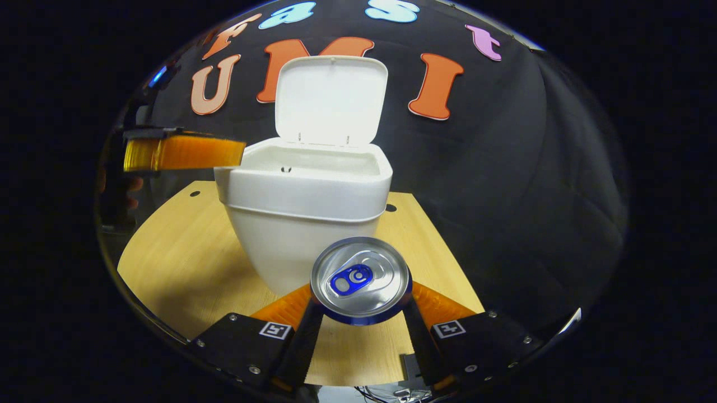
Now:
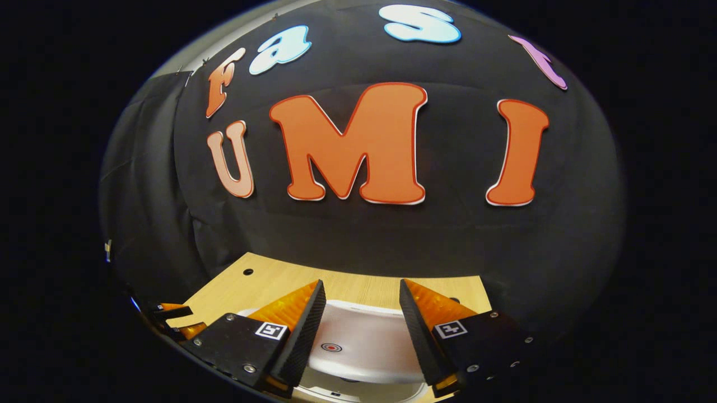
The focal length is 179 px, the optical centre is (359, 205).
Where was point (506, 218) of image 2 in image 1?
[427, 131]
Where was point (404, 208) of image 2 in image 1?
hidden
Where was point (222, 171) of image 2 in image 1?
[197, 96]
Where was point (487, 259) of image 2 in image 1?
[417, 172]
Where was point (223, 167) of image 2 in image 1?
[200, 92]
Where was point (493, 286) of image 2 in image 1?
[425, 202]
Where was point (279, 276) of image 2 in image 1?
hidden
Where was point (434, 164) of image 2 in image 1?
hidden
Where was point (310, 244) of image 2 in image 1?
hidden
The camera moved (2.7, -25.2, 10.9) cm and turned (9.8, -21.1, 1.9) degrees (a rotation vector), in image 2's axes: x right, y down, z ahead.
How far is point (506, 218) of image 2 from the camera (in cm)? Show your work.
Same point in image 1: (427, 131)
Lens distortion: too large to triangulate
Estimated depth: about 35.0 cm
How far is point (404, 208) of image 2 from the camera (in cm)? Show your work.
Same point in image 1: hidden, so can't triangulate
Estimated depth: about 40.6 cm
